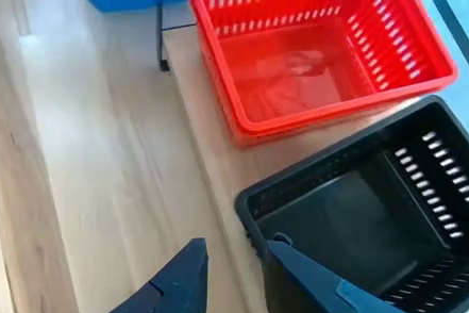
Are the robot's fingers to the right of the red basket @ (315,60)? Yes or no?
no

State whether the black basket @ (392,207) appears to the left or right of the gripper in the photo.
right

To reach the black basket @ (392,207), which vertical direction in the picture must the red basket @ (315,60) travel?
down

